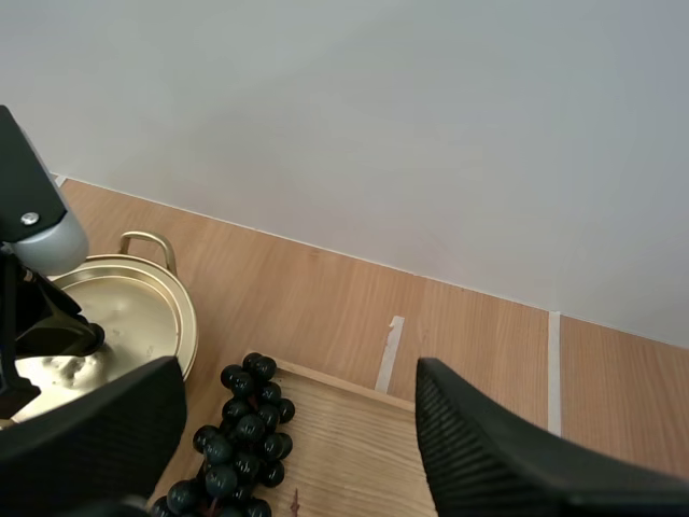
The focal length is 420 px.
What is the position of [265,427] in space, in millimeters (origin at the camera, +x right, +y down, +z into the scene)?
(-64, 128, 323)

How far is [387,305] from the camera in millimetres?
451

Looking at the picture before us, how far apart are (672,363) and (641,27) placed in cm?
35.6

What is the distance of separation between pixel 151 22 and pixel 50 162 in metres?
0.300

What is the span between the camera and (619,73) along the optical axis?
0.819ft

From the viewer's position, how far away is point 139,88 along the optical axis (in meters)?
0.371

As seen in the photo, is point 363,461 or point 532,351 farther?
point 532,351

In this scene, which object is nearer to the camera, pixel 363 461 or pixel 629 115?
pixel 629 115

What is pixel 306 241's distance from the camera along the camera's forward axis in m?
0.488

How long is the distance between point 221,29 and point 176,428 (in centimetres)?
29.0

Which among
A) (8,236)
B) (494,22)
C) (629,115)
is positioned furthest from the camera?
(629,115)

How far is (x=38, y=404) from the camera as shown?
30.0 centimetres

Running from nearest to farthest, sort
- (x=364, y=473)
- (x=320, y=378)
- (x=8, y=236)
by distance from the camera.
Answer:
(x=8, y=236), (x=364, y=473), (x=320, y=378)

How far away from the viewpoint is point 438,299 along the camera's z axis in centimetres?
45.8

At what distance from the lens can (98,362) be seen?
319 mm

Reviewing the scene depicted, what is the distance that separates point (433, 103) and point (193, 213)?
328 millimetres

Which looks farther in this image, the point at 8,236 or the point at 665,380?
the point at 665,380

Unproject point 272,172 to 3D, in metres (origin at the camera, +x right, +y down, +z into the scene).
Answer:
(-0.073, -0.088, 0.411)

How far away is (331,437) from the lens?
361 mm

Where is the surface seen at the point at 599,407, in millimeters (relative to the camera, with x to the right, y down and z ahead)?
(243, 140, 399)

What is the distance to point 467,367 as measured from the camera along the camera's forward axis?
0.414 m

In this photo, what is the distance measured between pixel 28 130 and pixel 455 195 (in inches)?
18.88

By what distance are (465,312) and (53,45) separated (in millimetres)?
462
